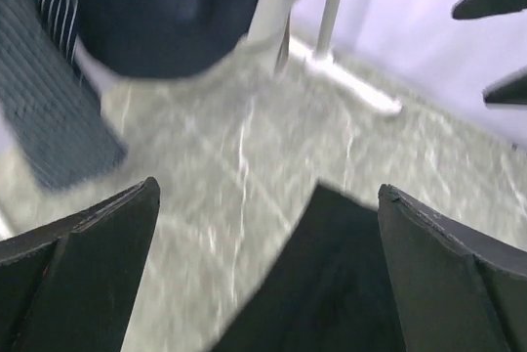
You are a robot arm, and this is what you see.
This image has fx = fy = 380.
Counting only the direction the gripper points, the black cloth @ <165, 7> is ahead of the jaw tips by 11.0 inches.
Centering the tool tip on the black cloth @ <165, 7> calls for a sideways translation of 4.7 inches left.
